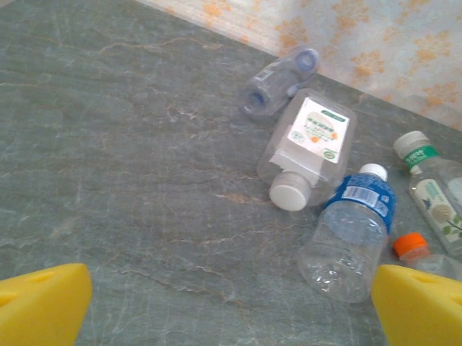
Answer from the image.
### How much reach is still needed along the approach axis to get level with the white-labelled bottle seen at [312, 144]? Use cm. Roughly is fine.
22 centimeters

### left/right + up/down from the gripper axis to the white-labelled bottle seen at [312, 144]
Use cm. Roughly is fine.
9 centimeters right; 3 centimeters down

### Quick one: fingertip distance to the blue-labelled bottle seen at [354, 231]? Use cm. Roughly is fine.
19 centimeters

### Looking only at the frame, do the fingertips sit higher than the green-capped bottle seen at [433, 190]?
No

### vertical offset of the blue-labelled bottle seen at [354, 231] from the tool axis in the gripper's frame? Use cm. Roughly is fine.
8 centimeters down

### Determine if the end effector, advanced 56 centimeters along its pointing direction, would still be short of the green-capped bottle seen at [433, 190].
No

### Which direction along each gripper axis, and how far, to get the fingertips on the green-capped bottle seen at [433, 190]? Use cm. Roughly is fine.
25 centimeters right; 10 centimeters down; 23 centimeters forward

